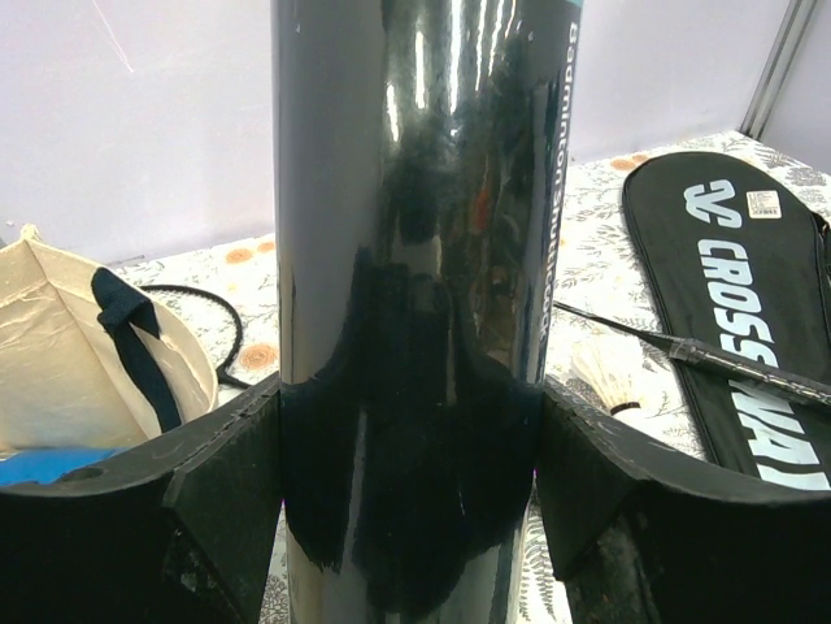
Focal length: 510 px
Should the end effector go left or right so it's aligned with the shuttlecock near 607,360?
Going by the photo, right.
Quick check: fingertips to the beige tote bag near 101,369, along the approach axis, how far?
About 0.103 m.
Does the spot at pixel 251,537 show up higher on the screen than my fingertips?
No.
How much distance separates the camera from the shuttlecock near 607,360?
About 0.450 m from the camera.
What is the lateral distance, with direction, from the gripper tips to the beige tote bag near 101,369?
It's 0.205 m left.
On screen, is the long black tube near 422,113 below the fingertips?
No.
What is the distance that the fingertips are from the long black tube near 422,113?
Estimated at 0.084 m.
